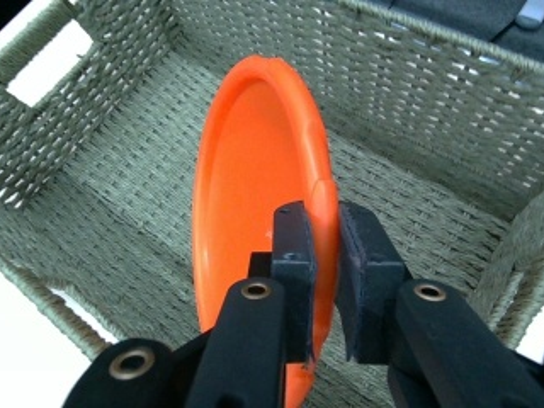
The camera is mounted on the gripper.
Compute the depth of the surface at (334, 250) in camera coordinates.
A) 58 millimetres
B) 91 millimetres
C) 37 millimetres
B)
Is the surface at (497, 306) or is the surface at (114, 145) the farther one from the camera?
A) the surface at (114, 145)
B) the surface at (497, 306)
A)
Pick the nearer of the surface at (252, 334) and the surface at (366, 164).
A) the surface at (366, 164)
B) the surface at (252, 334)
B)
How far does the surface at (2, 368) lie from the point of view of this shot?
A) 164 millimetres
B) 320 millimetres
B)
